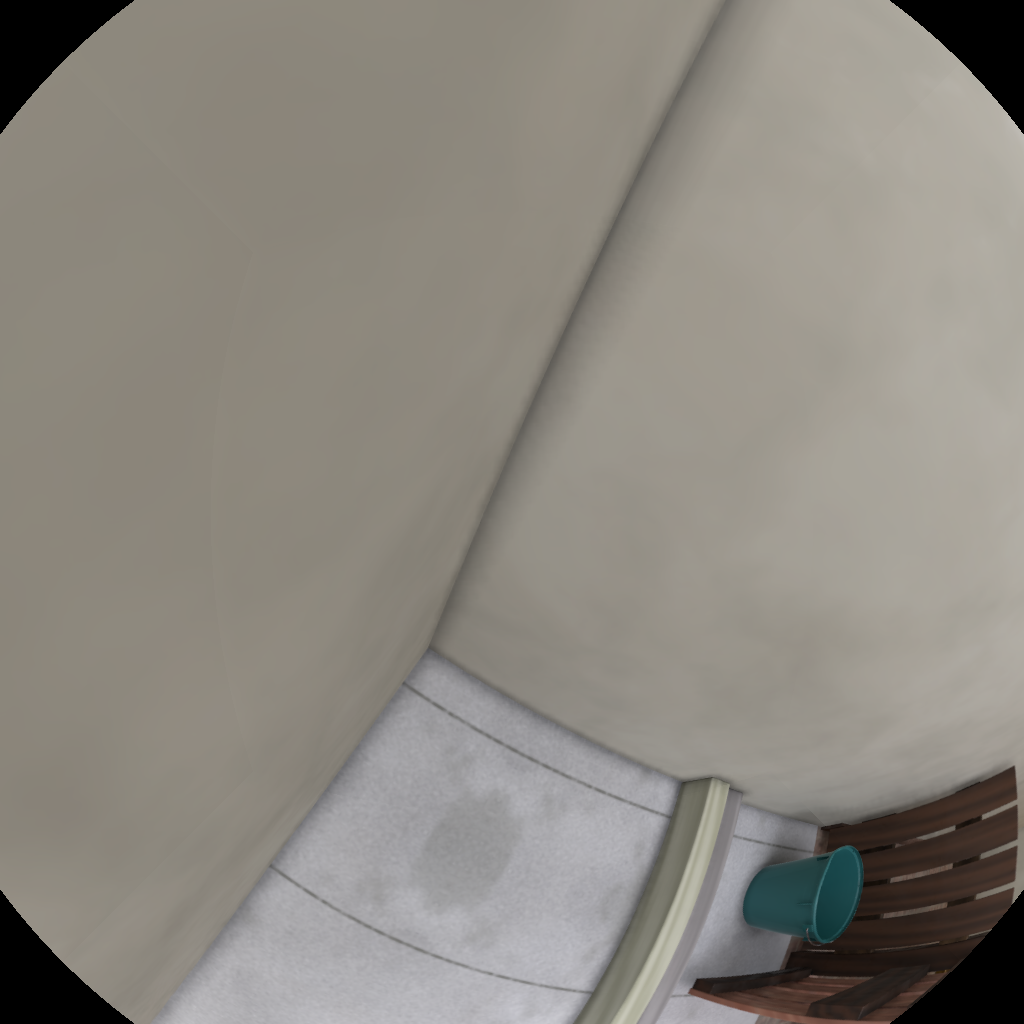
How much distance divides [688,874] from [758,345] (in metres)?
0.94

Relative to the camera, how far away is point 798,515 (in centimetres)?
27.4

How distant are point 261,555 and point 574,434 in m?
0.28

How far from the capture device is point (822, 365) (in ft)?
0.66

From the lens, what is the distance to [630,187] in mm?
189

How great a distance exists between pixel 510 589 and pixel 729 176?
513 millimetres

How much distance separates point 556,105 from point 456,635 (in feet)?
2.38

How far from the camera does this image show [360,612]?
220 mm

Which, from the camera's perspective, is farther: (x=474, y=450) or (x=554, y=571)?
(x=554, y=571)

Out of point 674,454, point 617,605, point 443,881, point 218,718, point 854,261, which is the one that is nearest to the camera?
point 218,718

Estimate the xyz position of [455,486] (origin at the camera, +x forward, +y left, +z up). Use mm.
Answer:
(265, 39, 18)

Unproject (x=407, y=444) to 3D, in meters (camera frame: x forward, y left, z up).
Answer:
(0.155, 0.044, 0.028)

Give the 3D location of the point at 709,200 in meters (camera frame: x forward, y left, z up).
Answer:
(0.172, -0.132, 0.208)

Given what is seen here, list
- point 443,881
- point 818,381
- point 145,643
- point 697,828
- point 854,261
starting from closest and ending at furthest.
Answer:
1. point 145,643
2. point 854,261
3. point 818,381
4. point 443,881
5. point 697,828

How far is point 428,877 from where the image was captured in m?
0.47

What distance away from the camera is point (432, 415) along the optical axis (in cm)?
16.1

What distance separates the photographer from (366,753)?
1.990ft

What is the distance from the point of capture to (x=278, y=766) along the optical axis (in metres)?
0.21

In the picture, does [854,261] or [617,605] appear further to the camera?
[617,605]

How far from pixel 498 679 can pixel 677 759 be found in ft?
1.44

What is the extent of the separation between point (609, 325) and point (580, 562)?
26.0 centimetres

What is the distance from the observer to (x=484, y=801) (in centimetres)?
61.3
